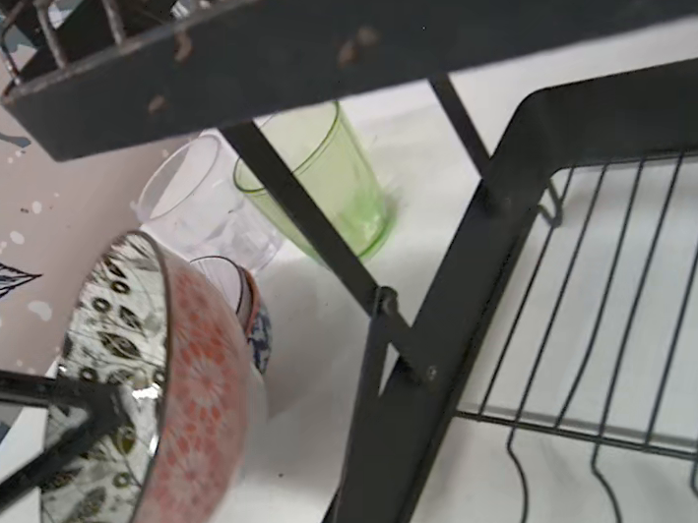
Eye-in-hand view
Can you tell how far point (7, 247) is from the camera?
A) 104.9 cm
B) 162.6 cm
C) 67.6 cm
C)

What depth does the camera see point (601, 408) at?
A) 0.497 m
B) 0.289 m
B)

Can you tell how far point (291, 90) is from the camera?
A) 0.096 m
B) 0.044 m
A)

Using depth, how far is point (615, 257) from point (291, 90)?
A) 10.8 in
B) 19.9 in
A)

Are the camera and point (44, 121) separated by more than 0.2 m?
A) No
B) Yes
A)

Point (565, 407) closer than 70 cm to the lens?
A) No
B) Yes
B)

